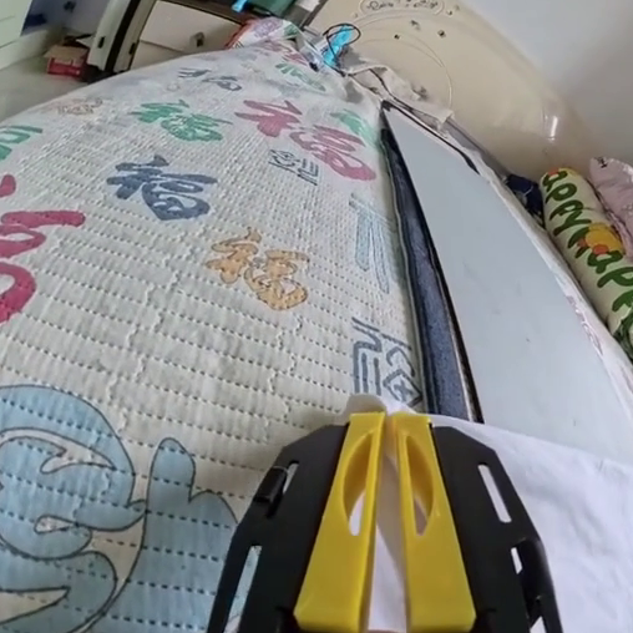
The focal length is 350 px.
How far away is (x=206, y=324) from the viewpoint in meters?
0.35

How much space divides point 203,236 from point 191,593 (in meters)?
0.38

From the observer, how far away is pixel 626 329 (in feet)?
6.13

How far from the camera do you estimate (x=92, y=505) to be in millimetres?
205

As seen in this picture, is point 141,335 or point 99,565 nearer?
point 99,565

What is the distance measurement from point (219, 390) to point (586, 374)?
0.95m

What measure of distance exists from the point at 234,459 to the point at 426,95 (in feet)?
10.59

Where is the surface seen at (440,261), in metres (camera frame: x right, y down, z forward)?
(0.242, -0.118, 0.681)

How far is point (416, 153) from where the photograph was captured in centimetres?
130.7

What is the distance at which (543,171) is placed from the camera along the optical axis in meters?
3.16

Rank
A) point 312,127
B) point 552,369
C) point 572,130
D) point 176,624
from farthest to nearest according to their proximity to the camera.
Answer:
point 572,130, point 312,127, point 552,369, point 176,624

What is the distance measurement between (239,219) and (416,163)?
0.92 m

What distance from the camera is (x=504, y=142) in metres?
3.10

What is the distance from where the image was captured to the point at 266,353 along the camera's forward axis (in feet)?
1.17

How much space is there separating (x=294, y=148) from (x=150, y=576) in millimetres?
810

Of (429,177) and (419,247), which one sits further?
(429,177)

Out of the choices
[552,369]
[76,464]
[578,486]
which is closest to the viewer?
[76,464]

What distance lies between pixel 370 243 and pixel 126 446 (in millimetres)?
505

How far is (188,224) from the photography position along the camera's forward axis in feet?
1.43

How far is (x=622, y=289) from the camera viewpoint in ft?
5.90

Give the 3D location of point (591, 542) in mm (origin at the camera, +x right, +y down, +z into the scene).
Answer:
(421, 331, 348)

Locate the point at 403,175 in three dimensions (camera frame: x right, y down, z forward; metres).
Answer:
(0.236, -0.427, 1.003)

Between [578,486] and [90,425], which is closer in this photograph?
[90,425]
